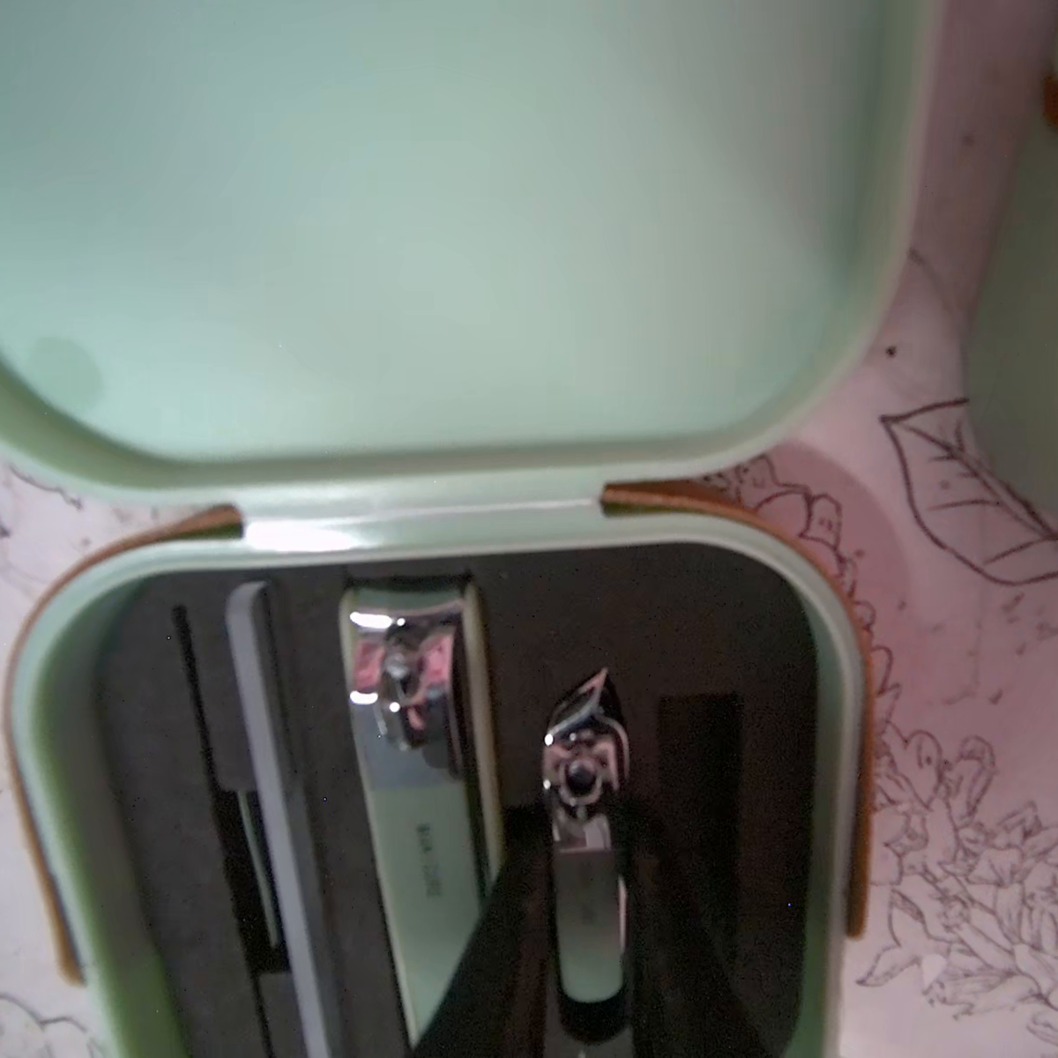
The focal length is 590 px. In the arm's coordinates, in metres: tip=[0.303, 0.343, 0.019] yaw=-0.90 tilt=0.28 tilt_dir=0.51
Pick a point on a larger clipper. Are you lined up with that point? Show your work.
Larger clipper: at (428, 824)
Where the gripper would land: (591, 826)
Gap right in the picture ~ -0.024 m
Gap up in the picture ~ 0.010 m
Picture right, in the arm's axes = (cos(yaw), sin(yaw)) = (cos(-0.90), sin(-0.90)) = (0.622, -0.783)
Picture up, in the arm's axes = (-sin(yaw), cos(yaw)) = (0.783, 0.622)
Move = gap right * picture right + gap up * picture up = -0.024 * (0.622, -0.783) + 0.010 * (0.783, 0.622) = (-0.007, 0.025) m
New position = tip + move = (0.303, 0.343) + (-0.007, 0.025) = (0.296, 0.368) m
Length of the move = sqrt((-0.007)**2 + 0.025**2) = 0.026 m
Lined up (within 0.02 m)? 0.026 >= 0.02, so no
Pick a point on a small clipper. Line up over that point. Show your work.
Small clipper: at (581, 777)
Where the gripper would land: (591, 826)
Gap right in the picture ~ -0.001 m
Gap up in the picture ~ 0.016 m
Picture right, in the arm's axes = (cos(yaw), sin(yaw)) = (cos(-0.90), sin(-0.90)) = (0.622, -0.783)
Picture up, in the arm's axes = (-sin(yaw), cos(yaw)) = (0.783, 0.622)
Move = gap right * picture right + gap up * picture up = -0.001 * (0.622, -0.783) + 0.016 * (0.783, 0.622) = (0.012, 0.011) m
New position = tip + move = (0.303, 0.343) + (0.012, 0.011) = (0.315, 0.354) m
Length of the move = sqrt(0.012**2 + 0.011**2) = 0.016 m
Lined up already (within 0.02 m)? 0.016 < 0.02, so yes
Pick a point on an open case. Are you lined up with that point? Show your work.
Open case: at (842, 733)
Where the gripper would land: (591, 826)
Gap right in the picture ~ 0.037 m
Gap up in the picture ~ 0.021 m
Picture right, in the arm's axes = (cos(yaw), sin(yaw)) = (cos(-0.90), sin(-0.90)) = (0.622, -0.783)
Picture up, in the arm's axes = (-sin(yaw), cos(yaw)) = (0.783, 0.622)
Move = gap right * picture right + gap up * picture up = 0.037 * (0.622, -0.783) + 0.021 * (0.783, 0.622) = (0.039, -0.016) m
New position = tip + move = (0.303, 0.343) + (0.039, -0.016) = (0.342, 0.327) m
Length of the move = sqrt(0.039**2 + (-0.016)**2) = 0.042 m
Lined up (within 0.02 m)? 0.042 >= 0.02, so no
